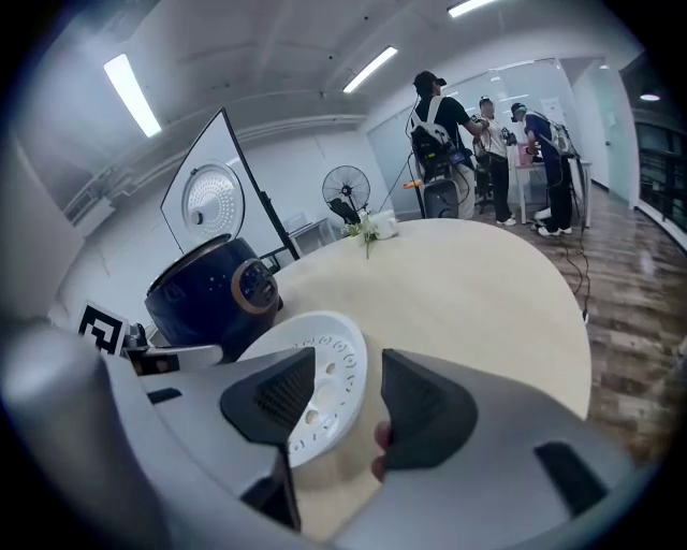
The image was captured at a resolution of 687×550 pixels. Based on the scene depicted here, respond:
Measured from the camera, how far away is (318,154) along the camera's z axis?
3.071 metres

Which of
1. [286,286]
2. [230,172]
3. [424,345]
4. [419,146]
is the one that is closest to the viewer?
[424,345]

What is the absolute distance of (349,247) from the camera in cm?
66.4

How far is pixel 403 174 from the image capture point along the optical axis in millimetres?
3406

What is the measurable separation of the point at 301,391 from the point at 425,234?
1.656 feet

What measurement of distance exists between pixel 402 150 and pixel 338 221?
2195 millimetres

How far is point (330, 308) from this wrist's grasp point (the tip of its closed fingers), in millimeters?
230

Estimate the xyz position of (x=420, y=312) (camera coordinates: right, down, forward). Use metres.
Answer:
(0.104, 0.061, 0.226)

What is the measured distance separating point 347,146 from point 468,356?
4500 mm

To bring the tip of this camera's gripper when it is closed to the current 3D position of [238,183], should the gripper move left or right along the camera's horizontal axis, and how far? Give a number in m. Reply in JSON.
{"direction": "left", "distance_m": 0.278}

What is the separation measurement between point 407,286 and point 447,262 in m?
0.103

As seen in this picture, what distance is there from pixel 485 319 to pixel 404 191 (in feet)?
13.811

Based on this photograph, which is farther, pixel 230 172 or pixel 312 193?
pixel 312 193

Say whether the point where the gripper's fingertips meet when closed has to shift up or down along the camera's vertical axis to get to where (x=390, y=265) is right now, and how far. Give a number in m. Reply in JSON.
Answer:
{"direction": "up", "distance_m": 0.067}

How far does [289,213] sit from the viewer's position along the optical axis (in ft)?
9.686

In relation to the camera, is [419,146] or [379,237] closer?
[379,237]

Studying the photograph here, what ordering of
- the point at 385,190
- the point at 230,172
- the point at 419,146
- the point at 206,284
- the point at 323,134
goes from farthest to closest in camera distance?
the point at 385,190 > the point at 323,134 > the point at 419,146 > the point at 230,172 > the point at 206,284

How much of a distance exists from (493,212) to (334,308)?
10.282ft

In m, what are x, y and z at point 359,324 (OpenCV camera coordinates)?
(0.014, 0.088, 0.257)

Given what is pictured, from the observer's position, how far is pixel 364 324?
252 mm

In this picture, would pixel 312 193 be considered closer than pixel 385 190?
Yes

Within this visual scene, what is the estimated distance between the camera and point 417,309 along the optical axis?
9.16 inches

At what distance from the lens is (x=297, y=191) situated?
298.2 centimetres

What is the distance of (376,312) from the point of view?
268 mm

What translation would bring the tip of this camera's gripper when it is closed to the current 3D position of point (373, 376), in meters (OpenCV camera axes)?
(0.033, 0.069, 0.061)

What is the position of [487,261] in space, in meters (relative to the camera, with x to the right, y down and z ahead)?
(0.257, -0.018, 0.249)

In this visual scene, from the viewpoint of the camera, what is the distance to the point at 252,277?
0.911 feet
